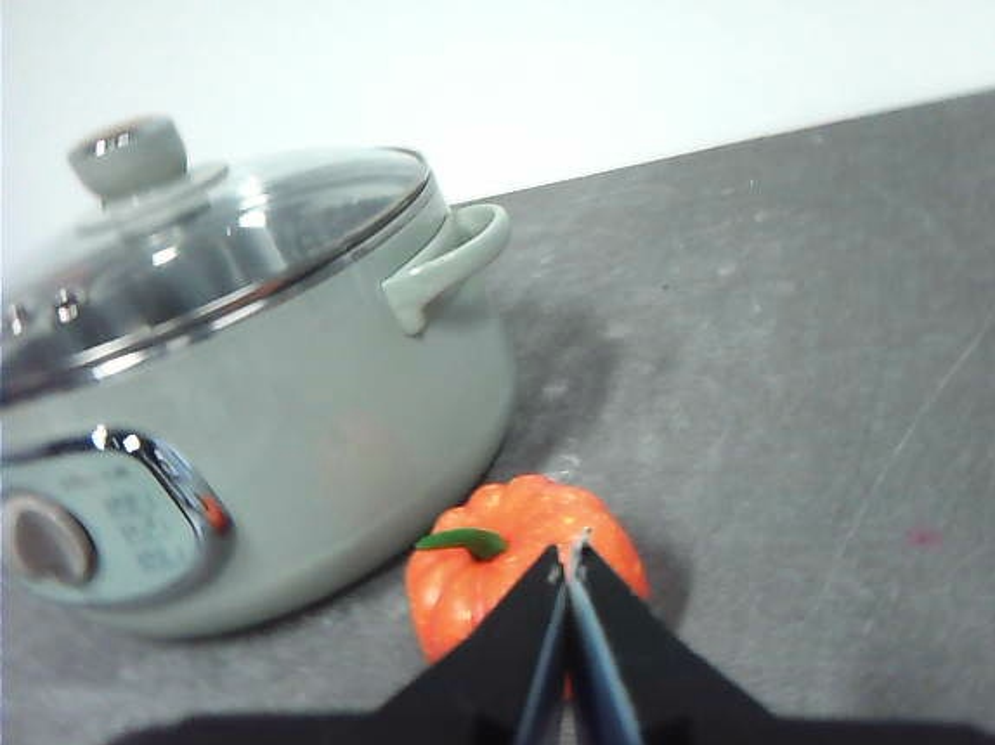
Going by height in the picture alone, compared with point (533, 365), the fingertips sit lower.
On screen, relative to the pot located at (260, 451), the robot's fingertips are lower.
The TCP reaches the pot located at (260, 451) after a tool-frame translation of 11.2 cm left, 4.4 cm down and 14.7 cm forward.
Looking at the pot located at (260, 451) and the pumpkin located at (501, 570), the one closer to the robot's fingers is the pumpkin.
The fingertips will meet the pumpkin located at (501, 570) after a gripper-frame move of 2.1 cm left, 6.5 cm down and 10.0 cm forward.
